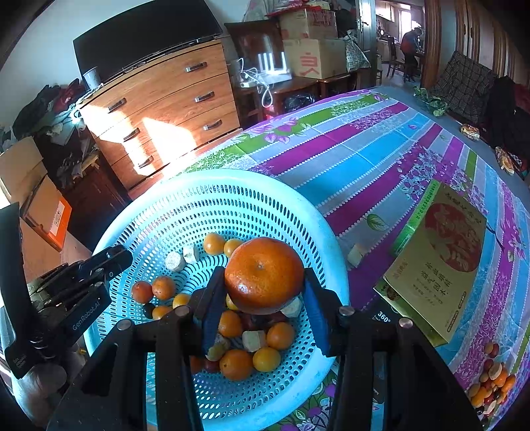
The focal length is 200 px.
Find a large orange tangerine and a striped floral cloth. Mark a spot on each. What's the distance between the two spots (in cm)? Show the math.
Large orange tangerine: at (265, 271), depth: about 10.2 cm
Striped floral cloth: at (364, 149), depth: about 47.3 cm
Offset in the image plane: about 34.3 cm
Depth offset = 47.3 - 10.2 = 37.1 cm
Total distance = sqrt(offset in the image plane^2 + depth offset^2) = sqrt(34.3^2 + 37.1^2) = 50.5 cm
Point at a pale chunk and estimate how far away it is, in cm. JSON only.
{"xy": [356, 255], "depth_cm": 28.9}
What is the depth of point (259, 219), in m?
0.313
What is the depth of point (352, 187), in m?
0.400
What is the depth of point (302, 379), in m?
0.132
